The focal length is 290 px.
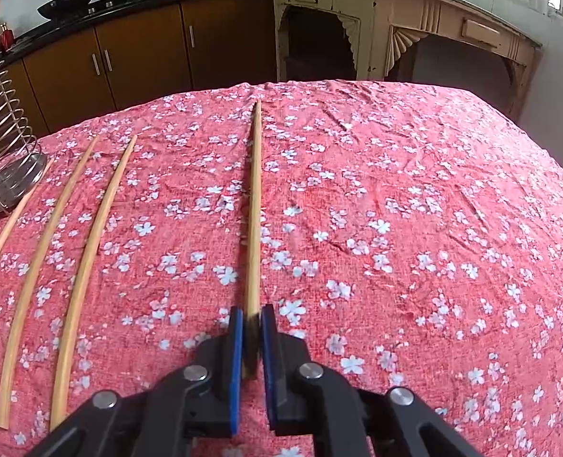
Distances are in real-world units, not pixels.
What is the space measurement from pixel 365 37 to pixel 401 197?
0.549 meters

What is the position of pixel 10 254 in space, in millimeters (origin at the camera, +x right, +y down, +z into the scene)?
(-194, 15, 144)

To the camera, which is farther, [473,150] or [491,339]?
[473,150]

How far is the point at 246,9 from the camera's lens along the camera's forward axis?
1.003 m

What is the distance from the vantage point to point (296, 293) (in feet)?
0.448

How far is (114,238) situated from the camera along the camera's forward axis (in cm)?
15.7

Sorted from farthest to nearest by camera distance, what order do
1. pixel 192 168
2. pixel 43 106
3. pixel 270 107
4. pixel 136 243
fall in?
pixel 43 106 → pixel 270 107 → pixel 192 168 → pixel 136 243

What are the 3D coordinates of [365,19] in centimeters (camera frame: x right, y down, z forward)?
(19.7, -46.0, 50.5)

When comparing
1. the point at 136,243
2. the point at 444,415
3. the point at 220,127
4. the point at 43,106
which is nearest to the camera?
the point at 444,415

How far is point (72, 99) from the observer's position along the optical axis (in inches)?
38.85

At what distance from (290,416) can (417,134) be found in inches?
10.85

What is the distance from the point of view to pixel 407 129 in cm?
26.4

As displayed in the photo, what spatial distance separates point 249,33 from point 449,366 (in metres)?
1.375

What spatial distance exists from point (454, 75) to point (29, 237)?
1579mm

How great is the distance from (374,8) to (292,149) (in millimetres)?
509

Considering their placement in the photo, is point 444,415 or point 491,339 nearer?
point 444,415

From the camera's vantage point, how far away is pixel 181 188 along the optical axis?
0.619 feet

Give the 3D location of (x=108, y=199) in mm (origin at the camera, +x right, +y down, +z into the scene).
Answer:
(-119, -22, 178)

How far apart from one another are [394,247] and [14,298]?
0.233 meters

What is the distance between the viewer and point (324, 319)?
128 mm

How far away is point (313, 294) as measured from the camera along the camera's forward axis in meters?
0.137

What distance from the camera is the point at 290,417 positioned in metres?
0.062

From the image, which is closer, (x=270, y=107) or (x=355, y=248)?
(x=355, y=248)
